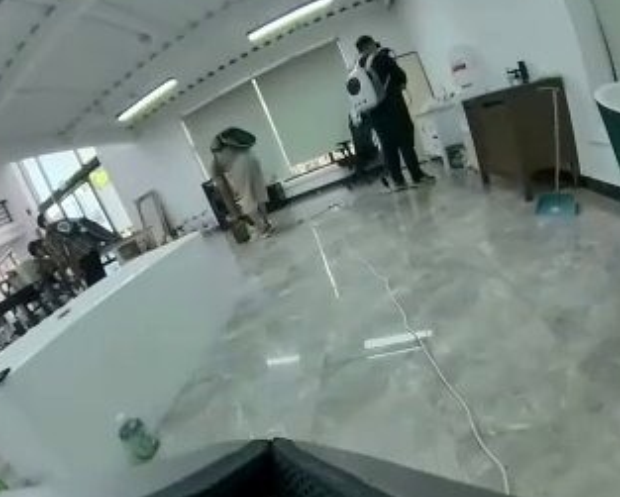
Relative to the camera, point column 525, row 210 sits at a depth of 1.78 m.
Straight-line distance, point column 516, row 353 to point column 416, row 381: 0.33 m.
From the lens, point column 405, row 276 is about 1.55 m away.
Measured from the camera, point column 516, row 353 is 0.82 m away.
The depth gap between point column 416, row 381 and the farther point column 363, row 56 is 2.15 m.
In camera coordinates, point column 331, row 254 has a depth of 2.26 m.
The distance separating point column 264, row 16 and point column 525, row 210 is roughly 4.27 m.
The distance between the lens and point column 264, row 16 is 3.91 m.
